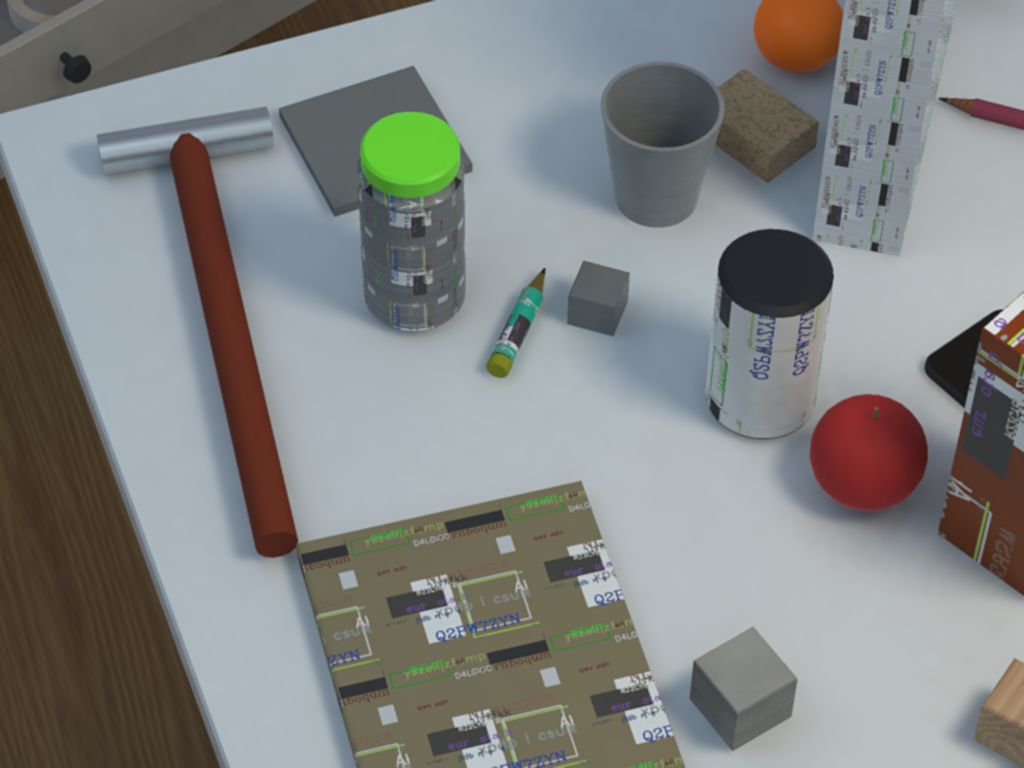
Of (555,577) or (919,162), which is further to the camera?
(919,162)

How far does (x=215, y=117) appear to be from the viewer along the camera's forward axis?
180.0 cm

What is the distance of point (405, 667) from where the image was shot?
156.0 cm

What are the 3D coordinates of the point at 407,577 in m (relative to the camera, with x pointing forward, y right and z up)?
(1.597, -0.059, -0.110)

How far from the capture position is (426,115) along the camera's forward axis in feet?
5.410

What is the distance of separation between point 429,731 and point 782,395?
0.292 metres

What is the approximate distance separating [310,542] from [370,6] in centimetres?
151.2

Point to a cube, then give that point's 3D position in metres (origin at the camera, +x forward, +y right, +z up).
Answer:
(598, 298), at (1.704, 0.052, 0.052)

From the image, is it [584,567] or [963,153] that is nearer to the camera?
[584,567]

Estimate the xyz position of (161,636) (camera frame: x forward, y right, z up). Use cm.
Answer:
(253.8, -31.6, -22.8)

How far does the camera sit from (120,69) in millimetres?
2738

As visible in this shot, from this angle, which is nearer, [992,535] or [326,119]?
[992,535]

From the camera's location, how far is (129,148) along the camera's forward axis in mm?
1786

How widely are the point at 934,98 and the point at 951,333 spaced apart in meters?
0.178

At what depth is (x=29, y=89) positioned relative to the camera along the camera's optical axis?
2.623m

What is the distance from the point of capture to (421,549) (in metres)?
1.609

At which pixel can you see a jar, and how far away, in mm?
[412,221], 1639 mm

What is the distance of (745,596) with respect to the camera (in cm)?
160.7

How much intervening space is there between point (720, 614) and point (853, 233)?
29.2cm
